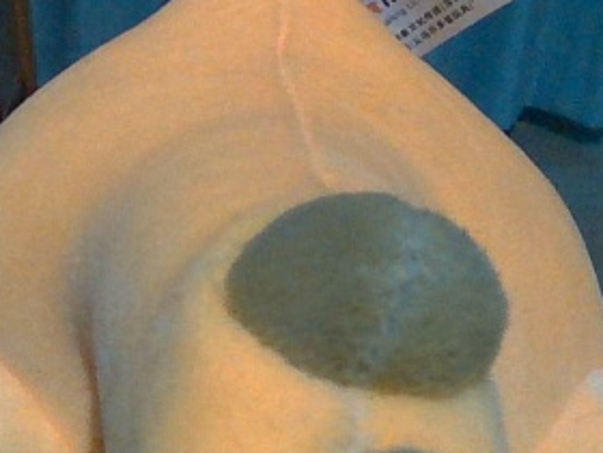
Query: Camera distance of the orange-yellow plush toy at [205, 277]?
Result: 7.4 cm.
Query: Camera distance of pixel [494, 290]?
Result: 7.4 cm.
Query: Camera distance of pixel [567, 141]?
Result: 137.5 cm.
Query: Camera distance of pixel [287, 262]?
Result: 7.1 cm.
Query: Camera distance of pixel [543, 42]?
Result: 147.0 cm.
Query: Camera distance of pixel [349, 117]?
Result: 13.2 cm.
